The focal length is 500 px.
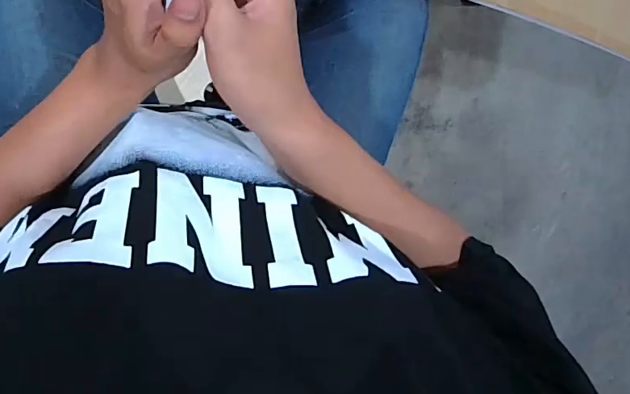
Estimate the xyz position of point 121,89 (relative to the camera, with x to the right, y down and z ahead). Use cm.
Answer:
(-13.4, -7.4, 32.1)

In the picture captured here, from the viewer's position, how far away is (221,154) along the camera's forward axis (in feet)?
1.09

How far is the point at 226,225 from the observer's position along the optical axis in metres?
0.29

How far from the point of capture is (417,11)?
649 mm

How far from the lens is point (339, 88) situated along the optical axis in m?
0.57

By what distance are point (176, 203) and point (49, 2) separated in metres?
0.34

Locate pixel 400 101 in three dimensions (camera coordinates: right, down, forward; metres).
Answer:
(0.114, -0.117, 0.627)

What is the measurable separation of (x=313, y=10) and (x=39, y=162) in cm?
49.2

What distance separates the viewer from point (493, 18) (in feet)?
4.63

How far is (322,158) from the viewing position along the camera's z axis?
334mm

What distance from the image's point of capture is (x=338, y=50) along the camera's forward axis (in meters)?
0.59

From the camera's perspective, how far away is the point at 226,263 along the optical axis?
0.863 feet

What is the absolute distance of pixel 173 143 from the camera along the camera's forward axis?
0.32 meters

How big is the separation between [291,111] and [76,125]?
152mm

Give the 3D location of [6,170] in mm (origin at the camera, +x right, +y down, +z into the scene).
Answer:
(-222, -13, 310)
